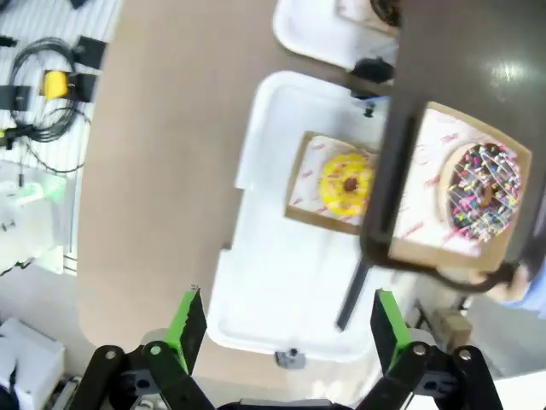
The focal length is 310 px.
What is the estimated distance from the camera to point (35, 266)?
1421 millimetres

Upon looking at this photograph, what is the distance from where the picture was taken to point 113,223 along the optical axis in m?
0.469

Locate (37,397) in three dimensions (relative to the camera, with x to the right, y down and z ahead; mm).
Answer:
(-1417, 1106, 1202)

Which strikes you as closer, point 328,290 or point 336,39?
point 336,39

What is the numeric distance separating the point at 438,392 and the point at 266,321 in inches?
18.16

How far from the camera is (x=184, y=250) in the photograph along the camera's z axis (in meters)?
0.491

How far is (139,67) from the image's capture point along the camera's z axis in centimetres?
40.7

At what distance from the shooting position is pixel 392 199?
0.256 meters

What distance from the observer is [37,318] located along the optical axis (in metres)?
1.503

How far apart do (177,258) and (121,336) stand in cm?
22.5

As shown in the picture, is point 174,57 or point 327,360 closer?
point 174,57

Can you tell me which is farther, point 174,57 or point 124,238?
point 124,238

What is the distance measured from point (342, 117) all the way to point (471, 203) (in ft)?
0.822

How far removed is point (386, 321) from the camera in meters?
0.121

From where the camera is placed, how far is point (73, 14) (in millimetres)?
481

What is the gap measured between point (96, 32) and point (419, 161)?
654 mm

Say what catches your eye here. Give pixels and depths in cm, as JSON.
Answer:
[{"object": "yellow donut", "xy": [347, 183], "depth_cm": 44.4}, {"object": "sprinkled donut", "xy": [482, 192], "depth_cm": 23.9}]

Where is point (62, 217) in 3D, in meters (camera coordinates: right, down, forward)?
(-0.490, 0.012, 0.604)
